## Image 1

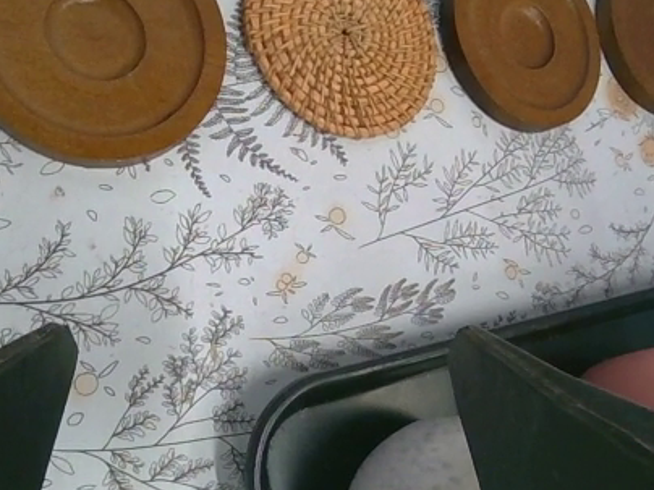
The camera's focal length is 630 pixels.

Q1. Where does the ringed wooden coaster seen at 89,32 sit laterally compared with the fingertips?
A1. Left: 71 mm

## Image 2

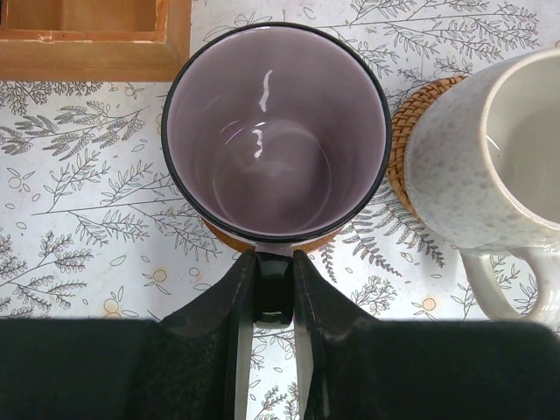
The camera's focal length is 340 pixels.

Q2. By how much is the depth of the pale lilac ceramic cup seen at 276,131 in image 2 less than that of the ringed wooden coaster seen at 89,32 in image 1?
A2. 74 mm

